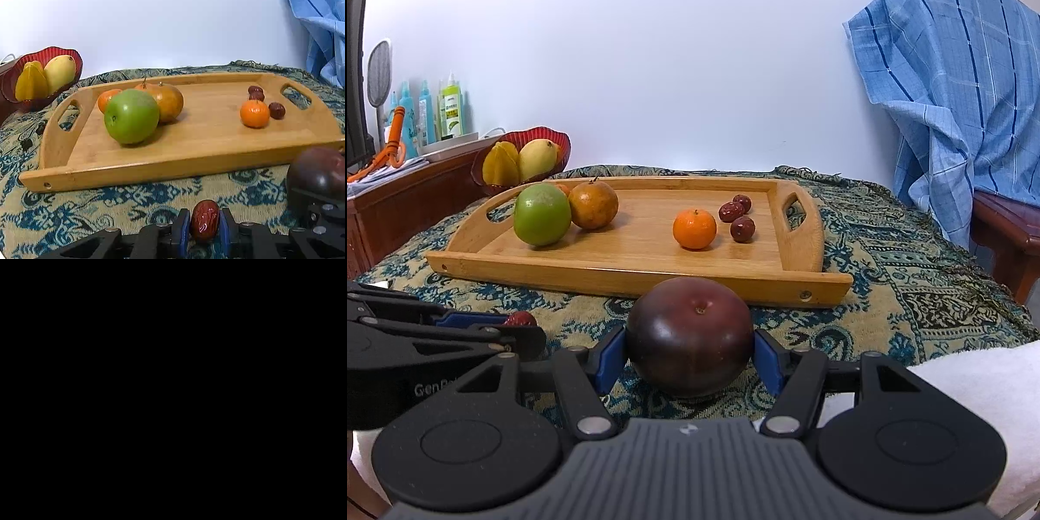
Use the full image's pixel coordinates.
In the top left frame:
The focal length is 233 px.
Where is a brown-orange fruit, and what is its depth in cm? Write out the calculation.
Pixel: (168, 101)
Edge pixels: (163, 83), (174, 120)
Span in the image = sqrt((174 - 163)**2 + (120 - 83)**2) = 39 px
Real span ~ 4.7 cm
Depth = focal length * real span / span in the image = 233 * 4.7 / 39 = 28.1 cm
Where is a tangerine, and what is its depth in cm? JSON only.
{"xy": [255, 113], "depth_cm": 26.9}
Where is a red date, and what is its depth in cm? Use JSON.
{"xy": [205, 224], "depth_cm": 14.1}
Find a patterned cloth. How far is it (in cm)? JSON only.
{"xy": [151, 197], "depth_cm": 20.4}
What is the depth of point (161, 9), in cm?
59.6
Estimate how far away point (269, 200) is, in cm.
20.3
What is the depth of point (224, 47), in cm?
70.8
